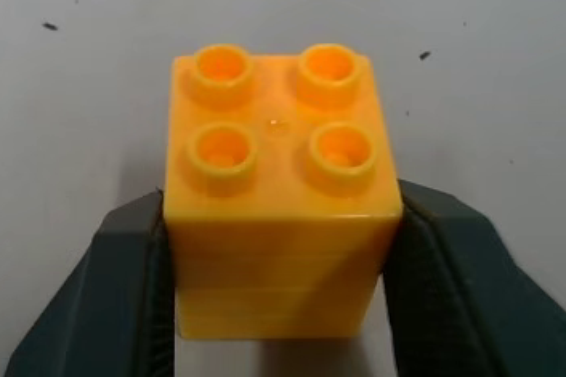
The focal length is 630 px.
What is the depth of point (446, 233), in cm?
7.4
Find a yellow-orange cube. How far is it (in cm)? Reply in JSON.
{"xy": [283, 190], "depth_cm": 8.5}
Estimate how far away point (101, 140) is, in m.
0.129
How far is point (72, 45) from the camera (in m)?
0.145
